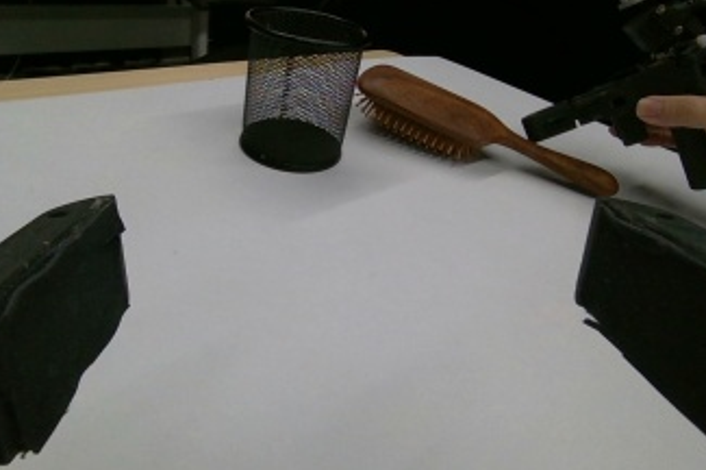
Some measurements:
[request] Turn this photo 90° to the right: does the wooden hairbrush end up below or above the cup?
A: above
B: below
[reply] B
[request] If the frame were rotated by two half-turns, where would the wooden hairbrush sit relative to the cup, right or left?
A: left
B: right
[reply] B
